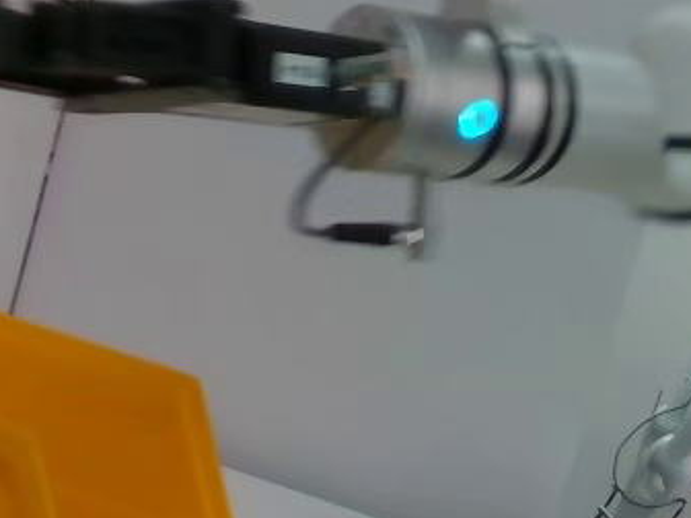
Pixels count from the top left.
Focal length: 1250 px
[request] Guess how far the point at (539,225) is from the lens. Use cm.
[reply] 80.9 cm
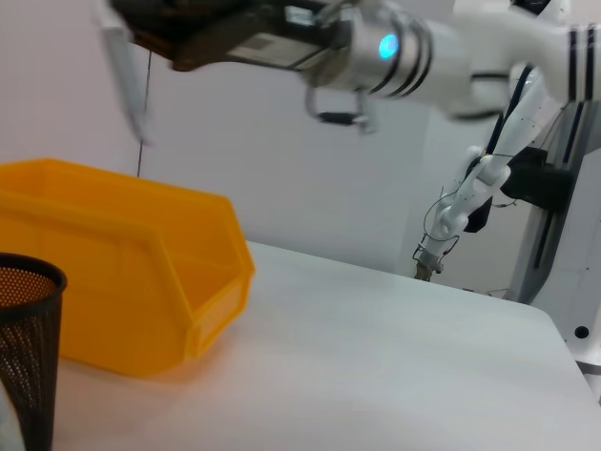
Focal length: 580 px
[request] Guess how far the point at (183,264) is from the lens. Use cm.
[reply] 51.8 cm
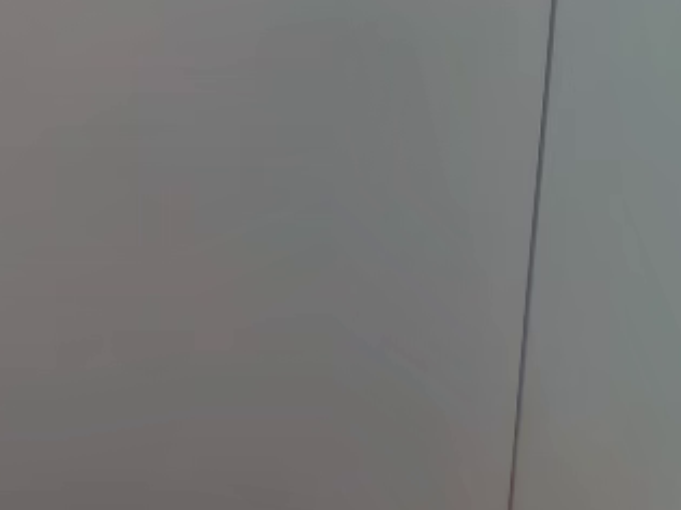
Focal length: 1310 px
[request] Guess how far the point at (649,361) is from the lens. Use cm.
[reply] 64.8 cm
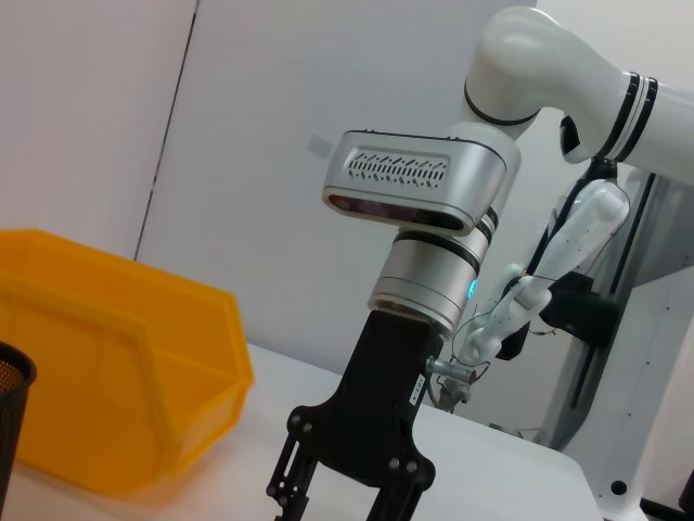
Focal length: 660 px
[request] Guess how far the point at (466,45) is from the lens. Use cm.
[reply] 78.2 cm
